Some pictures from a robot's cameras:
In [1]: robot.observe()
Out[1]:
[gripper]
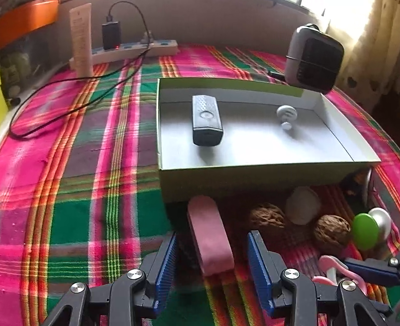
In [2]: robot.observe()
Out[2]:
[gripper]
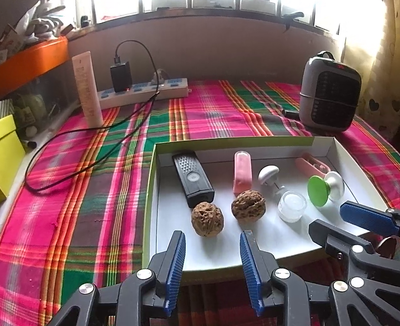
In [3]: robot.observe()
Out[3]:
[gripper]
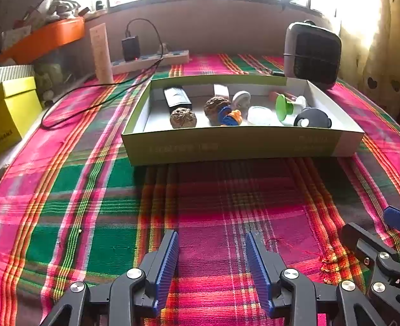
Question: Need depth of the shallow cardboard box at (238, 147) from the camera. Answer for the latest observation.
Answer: about 164 millimeters

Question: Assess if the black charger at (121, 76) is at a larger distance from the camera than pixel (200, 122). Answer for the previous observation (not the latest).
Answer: yes

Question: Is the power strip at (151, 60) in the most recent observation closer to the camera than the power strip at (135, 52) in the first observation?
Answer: no

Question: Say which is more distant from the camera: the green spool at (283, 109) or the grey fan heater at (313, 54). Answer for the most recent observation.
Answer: the grey fan heater

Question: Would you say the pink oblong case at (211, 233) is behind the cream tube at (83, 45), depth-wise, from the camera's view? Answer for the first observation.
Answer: no

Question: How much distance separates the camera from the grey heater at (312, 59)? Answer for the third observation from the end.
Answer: about 285 millimeters

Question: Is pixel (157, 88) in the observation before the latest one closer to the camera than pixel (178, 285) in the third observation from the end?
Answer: no

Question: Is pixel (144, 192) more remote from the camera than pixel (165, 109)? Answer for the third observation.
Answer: no

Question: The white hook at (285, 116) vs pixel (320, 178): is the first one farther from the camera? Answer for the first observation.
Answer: yes

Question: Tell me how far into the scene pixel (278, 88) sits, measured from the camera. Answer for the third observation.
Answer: about 267 millimeters

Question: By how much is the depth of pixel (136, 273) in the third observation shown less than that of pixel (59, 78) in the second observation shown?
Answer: 345 millimeters

